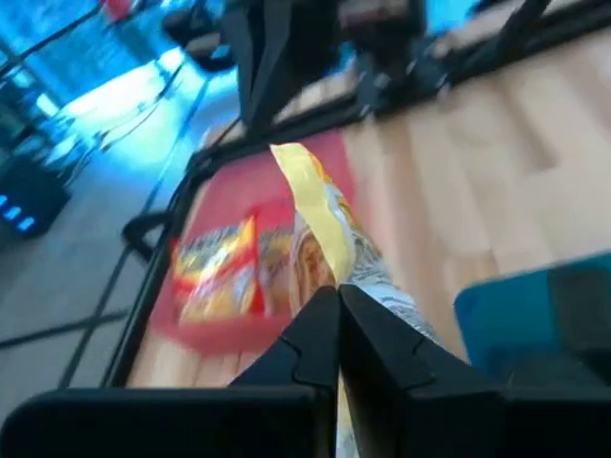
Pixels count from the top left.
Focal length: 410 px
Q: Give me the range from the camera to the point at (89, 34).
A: 403 centimetres.
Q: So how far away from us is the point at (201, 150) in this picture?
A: 75 centimetres.
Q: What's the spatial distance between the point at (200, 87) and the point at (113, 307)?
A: 259 centimetres.
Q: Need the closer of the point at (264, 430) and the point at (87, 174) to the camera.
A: The point at (264, 430).
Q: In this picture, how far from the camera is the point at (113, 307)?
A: 213 centimetres.
